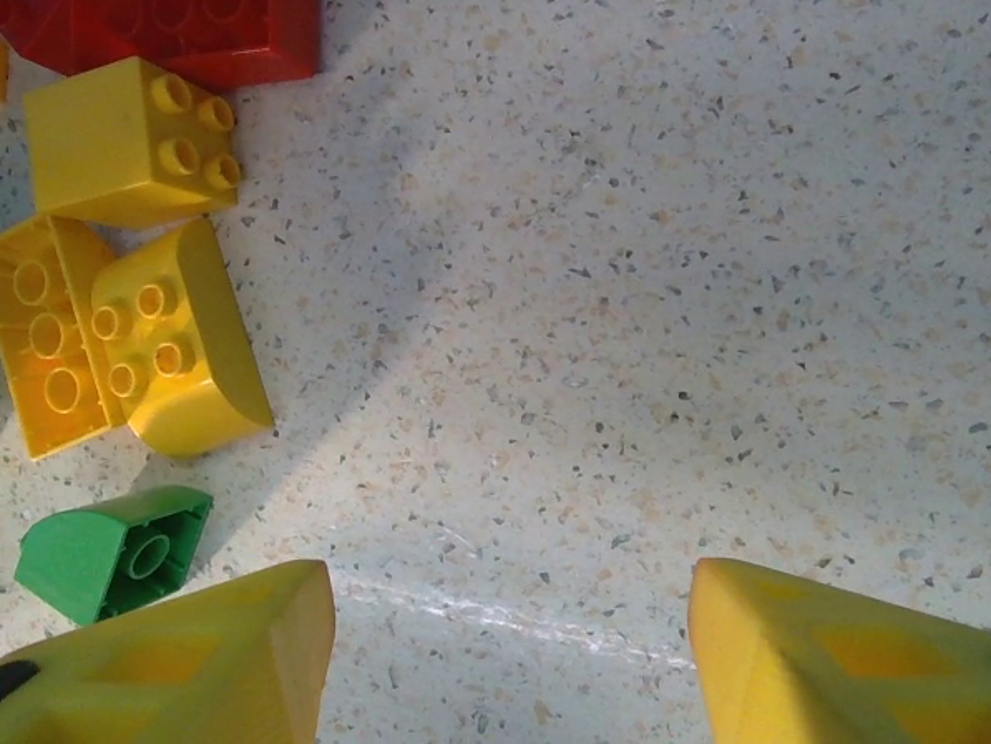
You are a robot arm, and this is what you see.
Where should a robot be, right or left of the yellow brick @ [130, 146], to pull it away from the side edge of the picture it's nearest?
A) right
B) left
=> A)
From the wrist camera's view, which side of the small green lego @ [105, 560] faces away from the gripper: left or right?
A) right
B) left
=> B)
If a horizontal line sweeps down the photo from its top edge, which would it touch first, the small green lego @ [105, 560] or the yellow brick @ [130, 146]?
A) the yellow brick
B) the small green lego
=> A)
